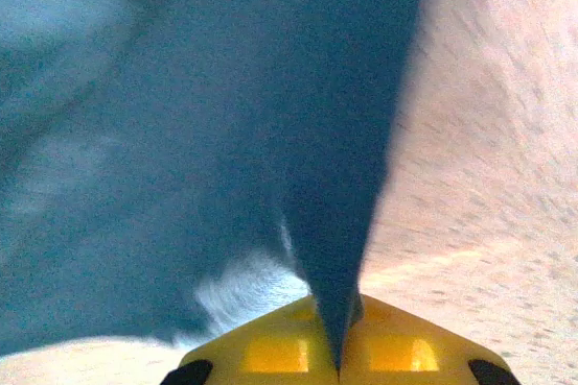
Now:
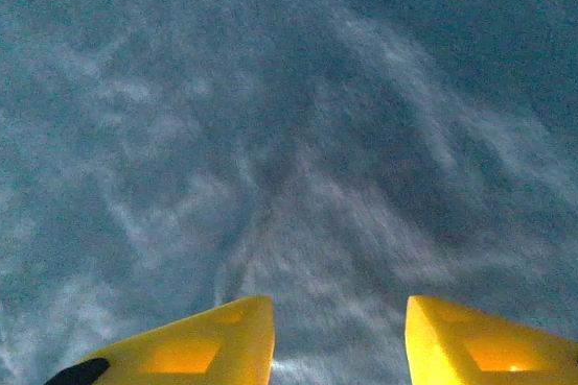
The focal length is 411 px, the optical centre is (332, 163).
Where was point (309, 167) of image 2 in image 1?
[220, 106]
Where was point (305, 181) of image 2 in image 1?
[220, 117]
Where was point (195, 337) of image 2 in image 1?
on the gripper
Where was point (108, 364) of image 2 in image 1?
on the gripper
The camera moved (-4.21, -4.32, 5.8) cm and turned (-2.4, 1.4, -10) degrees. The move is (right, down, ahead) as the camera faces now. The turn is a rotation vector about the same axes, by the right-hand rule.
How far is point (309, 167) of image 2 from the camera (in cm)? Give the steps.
Same point in image 1: (220, 106)
Lens distortion: small
Corrected for the turn = (220, 106) rotated by (2.4, -1.4, 10) degrees = (222, 68)
Shift in y = 68 - 167 = -99 px
Pixels from centre = 68 - 163 = -95 px
Depth = (focal length × move down - pixels from centre × move ahead) / shift = (411 × (-4.32) - (-95) × 5.8) / (-99) = (-1775.52 - (-551)) / (-99) = -1224.52 / (-99) = 12.4 cm
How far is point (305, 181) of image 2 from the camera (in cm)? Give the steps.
Same point in image 1: (220, 117)
Lens distortion: small
Corrected for the turn = (220, 117) rotated by (2.4, -1.4, 10) degrees = (220, 79)
Shift in y = 79 - 181 = -102 px
Pixels from centre = 79 - 163 = -84 px
Depth = (focal length × move down - pixels from centre × move ahead) / shift = (411 × (-4.32) - (-84) × 5.8) / (-102) = (-1775.52 - (-487.2)) / (-102) = -1288.32 / (-102) = 12.6 cm
